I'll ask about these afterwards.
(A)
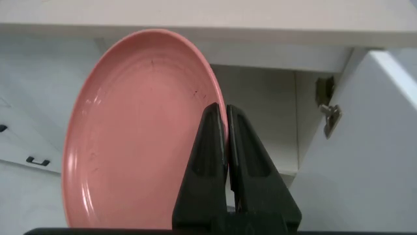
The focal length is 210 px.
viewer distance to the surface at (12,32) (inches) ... 13.8
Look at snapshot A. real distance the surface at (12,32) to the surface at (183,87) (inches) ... 14.5
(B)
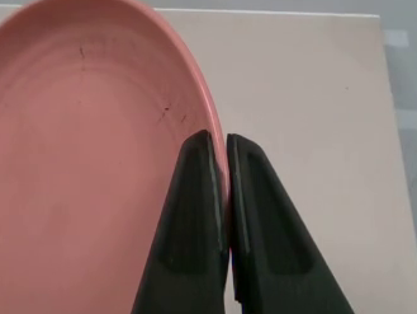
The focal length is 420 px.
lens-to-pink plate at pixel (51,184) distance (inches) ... 7.7
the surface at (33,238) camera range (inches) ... 7.7
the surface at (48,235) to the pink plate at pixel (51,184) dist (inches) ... 0.9
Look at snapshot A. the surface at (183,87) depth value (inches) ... 6.9
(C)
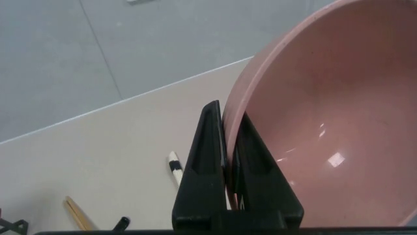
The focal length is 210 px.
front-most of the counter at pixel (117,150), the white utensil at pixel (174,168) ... white utensil
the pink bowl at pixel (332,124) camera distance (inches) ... 5.8
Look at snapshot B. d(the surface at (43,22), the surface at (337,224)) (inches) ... 12.8
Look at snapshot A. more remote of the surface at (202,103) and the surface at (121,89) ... surface at (121,89)
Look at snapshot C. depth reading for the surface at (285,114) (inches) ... 5.4
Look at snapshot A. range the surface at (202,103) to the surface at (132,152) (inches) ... 3.4
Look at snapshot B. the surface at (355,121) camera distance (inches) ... 20.3
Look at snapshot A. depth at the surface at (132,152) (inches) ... 7.7
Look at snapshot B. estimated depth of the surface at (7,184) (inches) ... 8.2
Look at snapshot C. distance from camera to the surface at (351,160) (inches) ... 5.7
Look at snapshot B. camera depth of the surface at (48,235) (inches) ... 7.5
